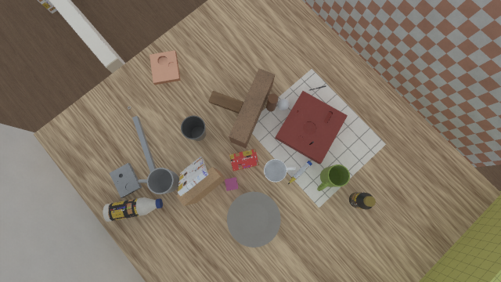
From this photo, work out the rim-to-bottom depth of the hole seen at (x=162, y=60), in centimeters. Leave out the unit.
1
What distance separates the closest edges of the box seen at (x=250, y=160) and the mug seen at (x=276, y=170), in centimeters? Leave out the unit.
2
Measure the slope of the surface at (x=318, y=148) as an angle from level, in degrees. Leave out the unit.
0
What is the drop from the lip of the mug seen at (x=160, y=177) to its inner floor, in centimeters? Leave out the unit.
9
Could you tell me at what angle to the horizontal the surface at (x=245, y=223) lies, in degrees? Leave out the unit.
0
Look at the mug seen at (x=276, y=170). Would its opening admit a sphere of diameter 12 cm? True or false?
False
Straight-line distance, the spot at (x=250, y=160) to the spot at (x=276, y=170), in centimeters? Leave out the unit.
9
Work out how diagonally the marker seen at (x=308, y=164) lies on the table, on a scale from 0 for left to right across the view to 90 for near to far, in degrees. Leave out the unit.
43
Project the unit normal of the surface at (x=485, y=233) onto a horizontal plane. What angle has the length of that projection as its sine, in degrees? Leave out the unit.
90
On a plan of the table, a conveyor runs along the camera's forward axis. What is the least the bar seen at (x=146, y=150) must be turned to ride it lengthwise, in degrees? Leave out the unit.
23
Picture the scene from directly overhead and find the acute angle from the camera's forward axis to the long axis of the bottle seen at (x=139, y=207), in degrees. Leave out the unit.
79
